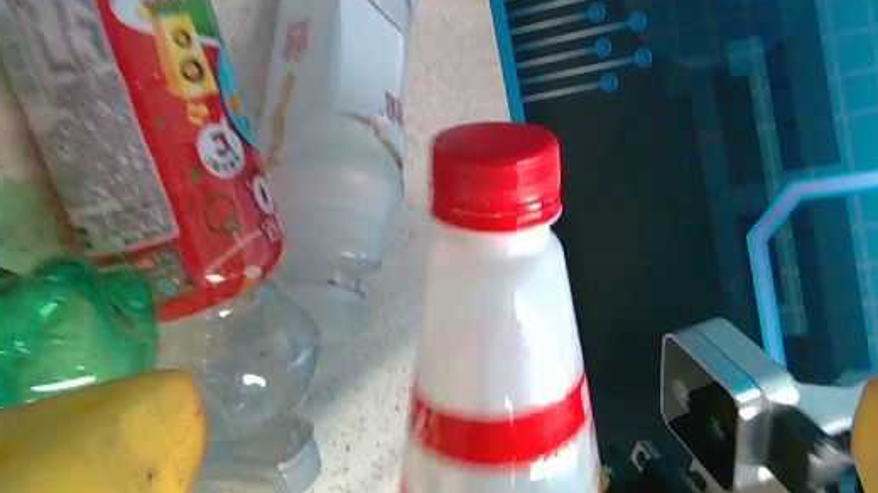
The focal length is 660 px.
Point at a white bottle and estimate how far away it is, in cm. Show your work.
Position in the image: (500, 478)
Opposite edges: (419, 349), (579, 349)
Span in the image = 579 - 419 = 160 px
True span ≈ 4.1 cm
Depth = focal length · true span / span in the image = 660 · 4.1 / 160 = 16.9 cm
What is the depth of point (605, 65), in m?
0.683
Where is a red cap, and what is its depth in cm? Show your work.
Position in the image: (495, 171)
Opposite edges: (433, 177), (559, 177)
Span in the image = 559 - 433 = 126 px
True span ≈ 3.0 cm
Depth = focal length · true span / span in the image = 660 · 3.0 / 126 = 15.7 cm
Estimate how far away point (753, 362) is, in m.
0.213
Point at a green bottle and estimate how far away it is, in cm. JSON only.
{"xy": [65, 326], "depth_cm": 15.9}
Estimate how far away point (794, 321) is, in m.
0.650
